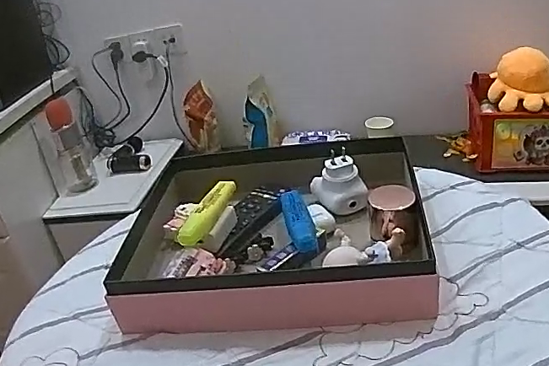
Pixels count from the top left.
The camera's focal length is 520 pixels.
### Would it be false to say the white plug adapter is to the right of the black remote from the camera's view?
no

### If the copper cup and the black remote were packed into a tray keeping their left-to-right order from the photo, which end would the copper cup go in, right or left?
right

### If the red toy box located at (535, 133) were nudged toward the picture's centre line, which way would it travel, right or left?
left

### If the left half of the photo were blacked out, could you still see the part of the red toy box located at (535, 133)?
yes

